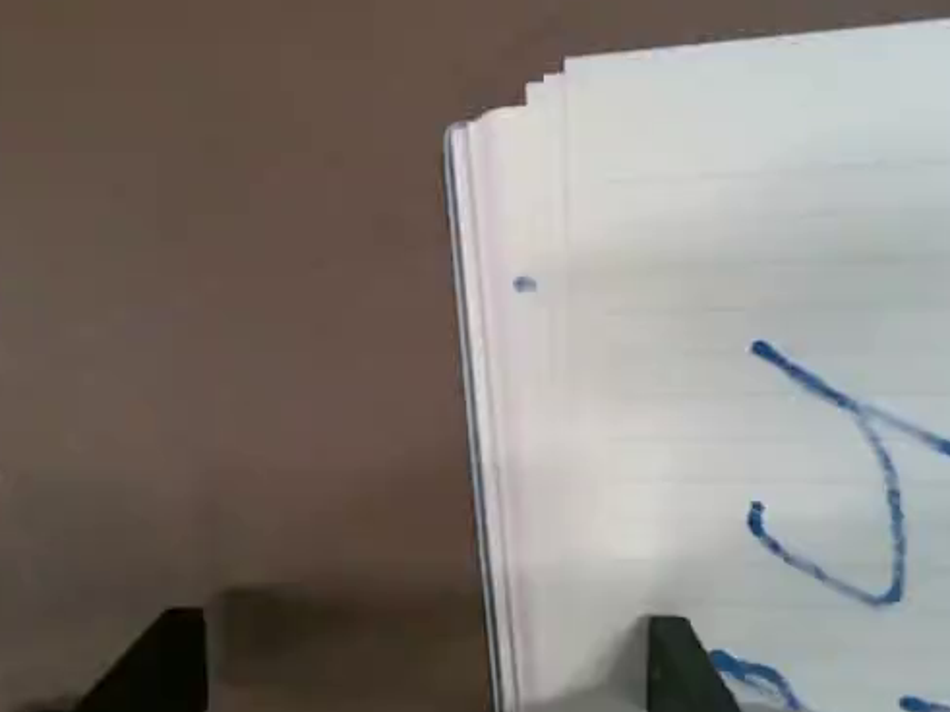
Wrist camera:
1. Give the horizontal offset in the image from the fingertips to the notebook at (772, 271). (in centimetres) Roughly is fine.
Around 6cm to the right.
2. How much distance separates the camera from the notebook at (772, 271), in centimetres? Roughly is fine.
14cm or so.
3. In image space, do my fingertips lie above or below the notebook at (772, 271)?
The fingertips appear below the notebook at (772, 271) in the image.
